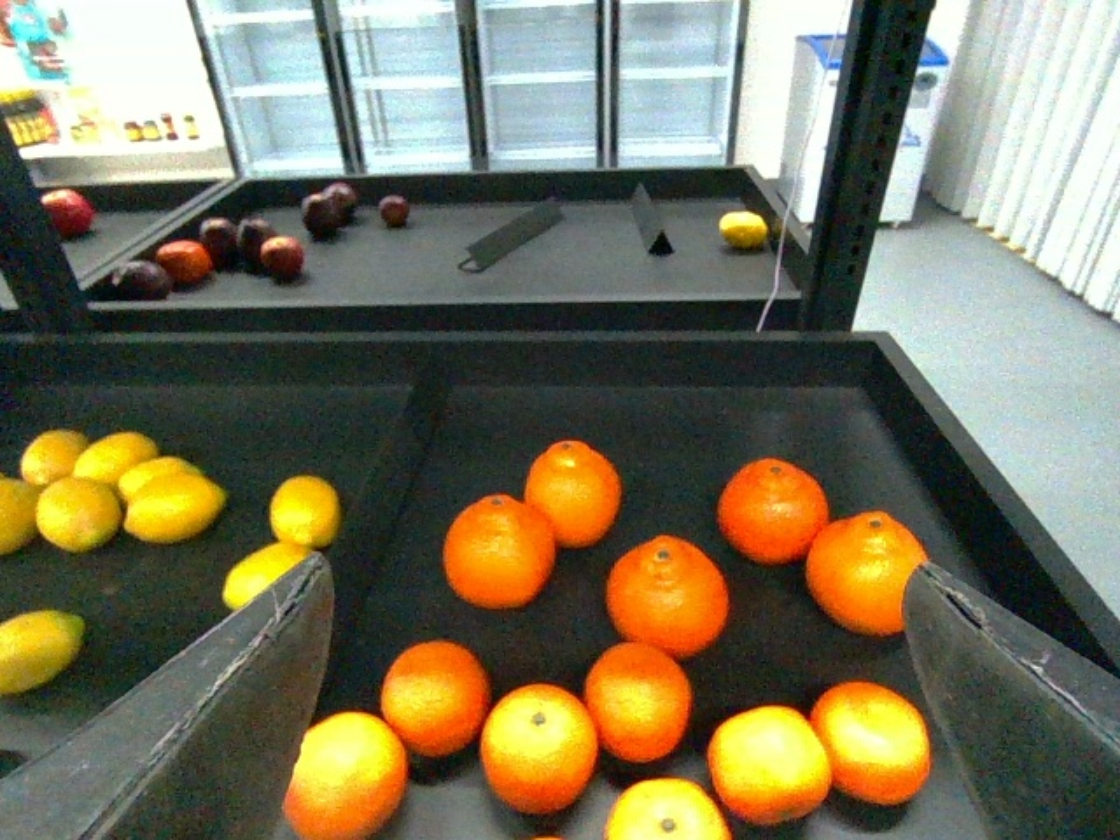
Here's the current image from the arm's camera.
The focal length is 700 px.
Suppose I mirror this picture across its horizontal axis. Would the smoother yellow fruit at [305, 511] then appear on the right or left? left
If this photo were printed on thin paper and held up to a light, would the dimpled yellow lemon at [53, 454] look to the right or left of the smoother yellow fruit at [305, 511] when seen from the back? right
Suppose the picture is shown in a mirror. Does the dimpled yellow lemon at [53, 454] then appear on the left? no
